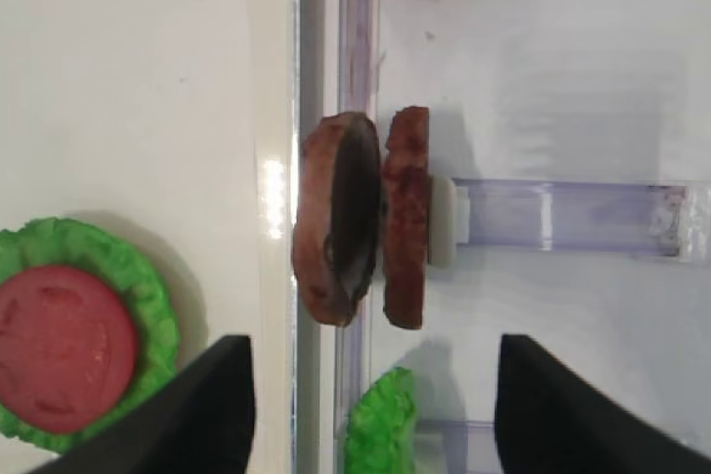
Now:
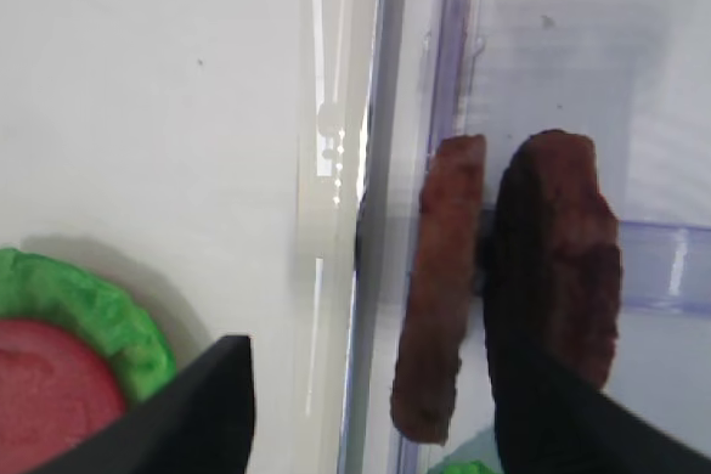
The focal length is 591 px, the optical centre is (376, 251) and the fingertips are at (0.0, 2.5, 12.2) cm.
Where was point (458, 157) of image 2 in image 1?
[330, 121]
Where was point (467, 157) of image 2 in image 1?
[336, 121]
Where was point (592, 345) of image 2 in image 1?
[409, 232]
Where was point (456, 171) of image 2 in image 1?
[326, 129]
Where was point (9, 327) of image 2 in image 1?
[51, 271]
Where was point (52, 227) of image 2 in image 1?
[81, 205]
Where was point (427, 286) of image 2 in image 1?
[304, 200]
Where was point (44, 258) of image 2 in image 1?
[75, 221]
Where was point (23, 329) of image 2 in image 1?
[61, 273]
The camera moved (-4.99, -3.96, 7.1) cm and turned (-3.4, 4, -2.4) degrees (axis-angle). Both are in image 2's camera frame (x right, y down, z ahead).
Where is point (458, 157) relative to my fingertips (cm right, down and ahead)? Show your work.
Match in image 1: (330, 121)
Lens distortion: small
With the camera's turn undone = (330, 121) rotated by (3.4, -4, 2.4) degrees = (294, 80)
Shift in x = 294 - 458 = -164 px
Pixels from centre = 294 - 376 = -82 px
Depth = (focal length * move right - pixels from centre * move ahead) / shift = (591 * (-4.99) - (-82) * 7.1) / (-164) = (-2949.09 - (-582.2)) / (-164) = -2366.89 / (-164) = 14.4 cm
Right of the camera = (x - centre x) * depth / focal length = (458 - 376) * 14.4 / 591 = 2.0 cm
Down from the camera = (y - centre y) * depth / focal length = (157 - 251) * 14.4 / 591 = -2.3 cm
From the fingertips = (right, down, depth) - fingertips = (2.0, -2.3, 14.4) - (0.0, 2.5, 12.2) = (2.0, -4.8, 2.2) cm
Between the fingers? no
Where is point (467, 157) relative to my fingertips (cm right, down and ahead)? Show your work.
Match in image 1: (336, 121)
Lens distortion: small
With the camera's turn undone = (336, 121) rotated by (3.4, -4, 2.4) degrees = (300, 80)
Shift in x = 300 - 467 = -167 px
Pixels from centre = 300 - 376 = -76 px
Depth = (focal length * move right - pixels from centre * move ahead) / shift = (591 * (-4.99) - (-76) * 7.1) / (-167) = (-2949.09 - (-539.6)) / (-167) = -2409.49 / (-167) = 14.4 cm
Right of the camera = (x - centre x) * depth / focal length = (467 - 376) * 14.4 / 591 = 2.2 cm
Down from the camera = (y - centre y) * depth / focal length = (157 - 251) * 14.4 / 591 = -2.3 cm
From the fingertips = (right, down, depth) - fingertips = (2.2, -2.3, 14.4) - (0.0, 2.5, 12.2) = (2.2, -4.8, 2.2) cm
Between the fingers? no
